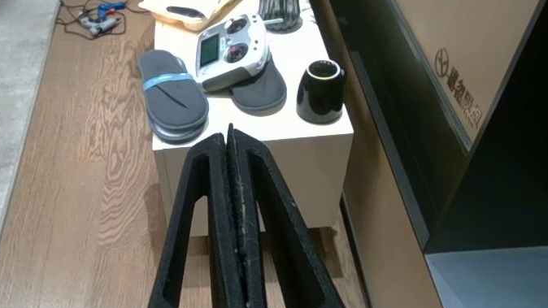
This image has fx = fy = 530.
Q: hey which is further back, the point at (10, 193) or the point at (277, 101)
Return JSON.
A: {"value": "point at (10, 193)"}
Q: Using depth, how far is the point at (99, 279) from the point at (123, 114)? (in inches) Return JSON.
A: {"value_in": 22.9}
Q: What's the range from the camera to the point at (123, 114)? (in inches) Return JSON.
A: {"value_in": 62.3}
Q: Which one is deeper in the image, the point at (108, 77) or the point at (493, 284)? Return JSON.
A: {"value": "point at (108, 77)"}
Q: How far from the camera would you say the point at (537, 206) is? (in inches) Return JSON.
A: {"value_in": 33.2}
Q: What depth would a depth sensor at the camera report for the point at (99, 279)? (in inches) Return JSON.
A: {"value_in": 46.9}
